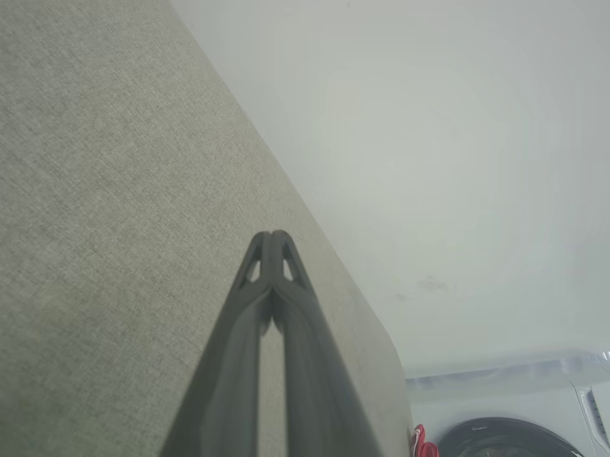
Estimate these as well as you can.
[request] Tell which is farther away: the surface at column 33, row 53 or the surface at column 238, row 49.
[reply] It would be the surface at column 238, row 49.
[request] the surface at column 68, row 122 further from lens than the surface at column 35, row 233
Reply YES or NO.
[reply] YES.
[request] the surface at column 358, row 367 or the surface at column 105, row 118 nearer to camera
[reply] That's the surface at column 105, row 118.
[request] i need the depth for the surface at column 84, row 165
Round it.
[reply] Around 16 centimetres.
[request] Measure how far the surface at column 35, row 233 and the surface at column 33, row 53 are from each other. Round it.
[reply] I get 11 centimetres.
